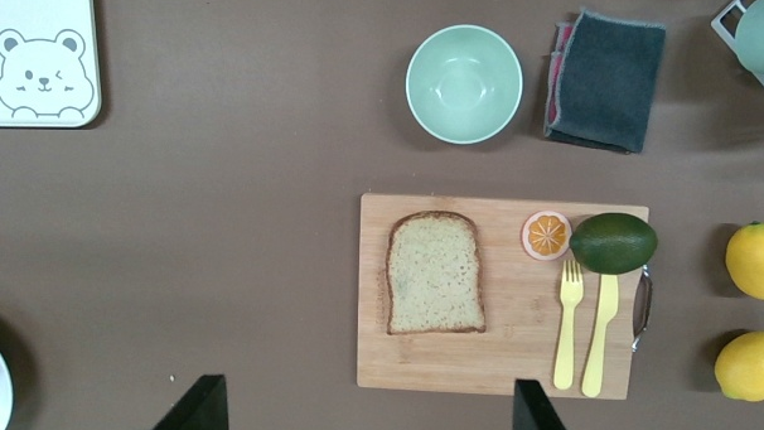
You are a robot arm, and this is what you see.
Is the pale speckled bread slice located at (433, 255) within 0.2 meters of the gripper fingertips along a straight line? Yes or no?
no
Should the robot shift its gripper right or left to close the space between the gripper and the orange slice located at (547, 230)?
right
